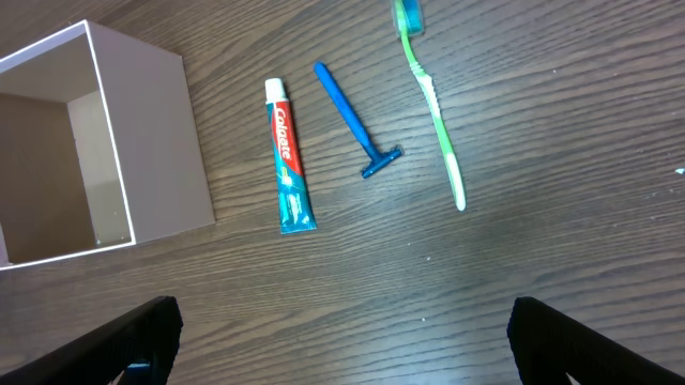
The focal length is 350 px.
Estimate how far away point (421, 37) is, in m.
0.298
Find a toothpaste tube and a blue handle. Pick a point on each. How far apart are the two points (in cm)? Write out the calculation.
Toothpaste tube: at (298, 220), depth ≈ 33.2 cm
Blue handle: at (324, 75), depth ≈ 31.5 cm
Gap across the image ≈ 13.6 cm
Depth gap = 33.2 - 31.5 = 1.7 cm
Total distance = sqrt(gap across the image^2 + depth gap^2) = sqrt(13.6^2 + 1.7^2) = 13.7 cm
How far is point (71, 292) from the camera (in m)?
0.456
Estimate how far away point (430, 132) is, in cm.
30.2
